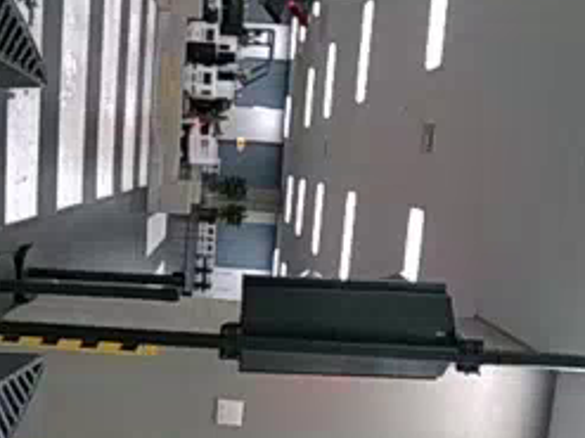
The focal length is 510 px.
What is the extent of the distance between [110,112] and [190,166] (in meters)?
5.318

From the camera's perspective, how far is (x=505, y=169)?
3.215 meters

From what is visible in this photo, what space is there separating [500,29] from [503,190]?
41.05 inches

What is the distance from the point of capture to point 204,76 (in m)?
9.200

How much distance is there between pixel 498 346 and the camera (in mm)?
2800

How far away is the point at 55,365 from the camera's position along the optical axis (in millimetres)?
2307

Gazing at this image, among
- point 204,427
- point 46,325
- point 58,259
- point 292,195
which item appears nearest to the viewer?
point 46,325

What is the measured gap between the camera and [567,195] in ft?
8.619

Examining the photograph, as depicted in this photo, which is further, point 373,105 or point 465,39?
point 373,105

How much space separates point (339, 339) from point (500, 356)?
20.09 inches

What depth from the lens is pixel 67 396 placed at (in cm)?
232.6

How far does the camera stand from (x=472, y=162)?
3659mm

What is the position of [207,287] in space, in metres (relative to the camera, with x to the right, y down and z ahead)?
(-2.071, 1.646, 12.129)

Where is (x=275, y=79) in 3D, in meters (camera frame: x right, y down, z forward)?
(-0.432, -3.304, 12.148)

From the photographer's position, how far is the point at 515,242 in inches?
120.21

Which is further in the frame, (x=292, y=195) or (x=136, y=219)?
(x=292, y=195)

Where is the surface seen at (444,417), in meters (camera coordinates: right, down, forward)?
(0.709, 0.949, 2.534)

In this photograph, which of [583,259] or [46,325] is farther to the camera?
[583,259]

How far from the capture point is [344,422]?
8.153 ft

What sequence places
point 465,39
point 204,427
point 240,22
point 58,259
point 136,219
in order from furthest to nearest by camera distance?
point 240,22 → point 136,219 → point 465,39 → point 58,259 → point 204,427

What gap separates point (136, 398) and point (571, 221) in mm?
2222

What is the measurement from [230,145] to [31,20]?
9837 millimetres

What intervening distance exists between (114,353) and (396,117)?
3.942 m
